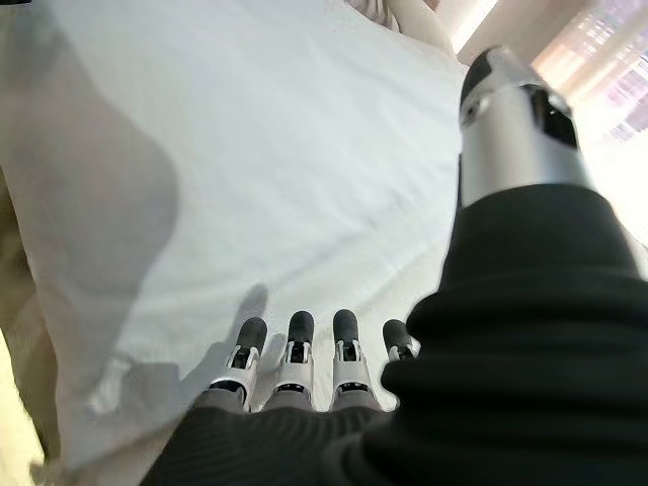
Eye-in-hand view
Relative to the camera, pixel (166, 258) sits at a depth of 21.9 cm.
Pixel (17, 19) sits 23.1 cm from the camera.
The distance from the camera to the duvet near (253, 153) is 26.1 cm.
In the depth comparison of pixel (402, 103) and pixel (528, 53), the closer one is pixel (402, 103).
The camera is separated from pixel (216, 226) by 23.6 cm.
Between pixel (272, 194) and pixel (459, 49), the nearer to the camera turns out to be pixel (272, 194).
distance from the duvet near (253, 153) to pixel (17, 19) is roughly 20.4 cm
